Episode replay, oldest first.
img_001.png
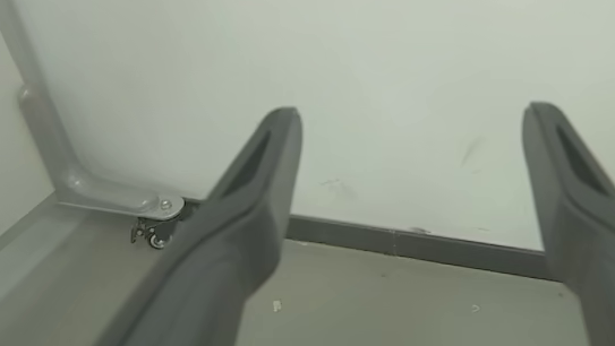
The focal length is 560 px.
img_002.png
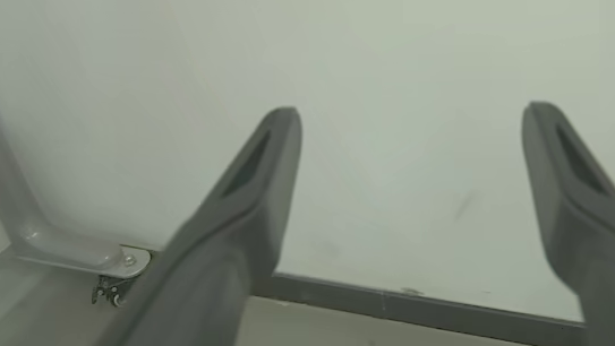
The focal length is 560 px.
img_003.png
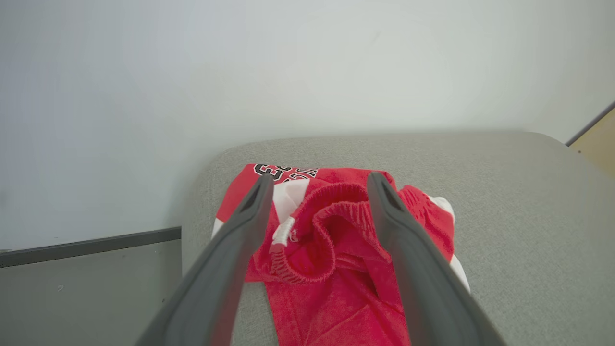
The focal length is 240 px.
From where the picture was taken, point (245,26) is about 12.5 inches away.
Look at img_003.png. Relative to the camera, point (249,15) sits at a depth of 12.2 inches.
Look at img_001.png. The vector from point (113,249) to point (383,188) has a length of 17.0 inches.
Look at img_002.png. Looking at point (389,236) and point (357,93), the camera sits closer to point (357,93).
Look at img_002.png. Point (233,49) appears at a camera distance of 21.9 inches.
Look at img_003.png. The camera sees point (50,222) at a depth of 17.3 inches.
